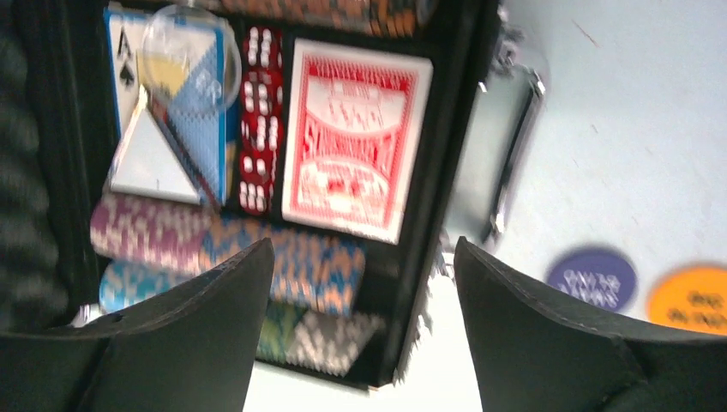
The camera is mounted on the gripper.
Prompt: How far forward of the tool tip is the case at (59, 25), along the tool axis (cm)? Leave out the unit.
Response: 9.8

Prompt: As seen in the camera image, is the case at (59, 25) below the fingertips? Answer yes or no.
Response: No

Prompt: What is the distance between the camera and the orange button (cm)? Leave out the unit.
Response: 20.3

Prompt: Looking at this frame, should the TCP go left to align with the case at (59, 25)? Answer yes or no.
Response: Yes

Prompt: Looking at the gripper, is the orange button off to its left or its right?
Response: right

